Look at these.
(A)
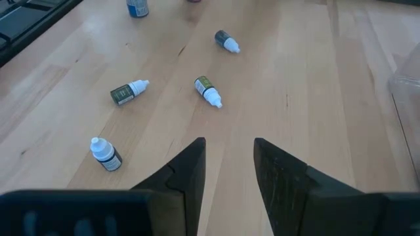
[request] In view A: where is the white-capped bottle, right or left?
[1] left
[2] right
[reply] 1
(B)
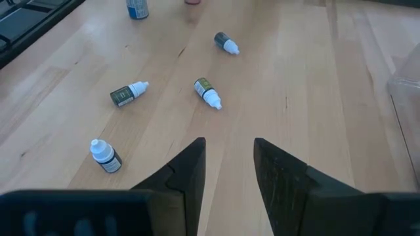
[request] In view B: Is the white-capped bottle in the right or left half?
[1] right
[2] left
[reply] 2
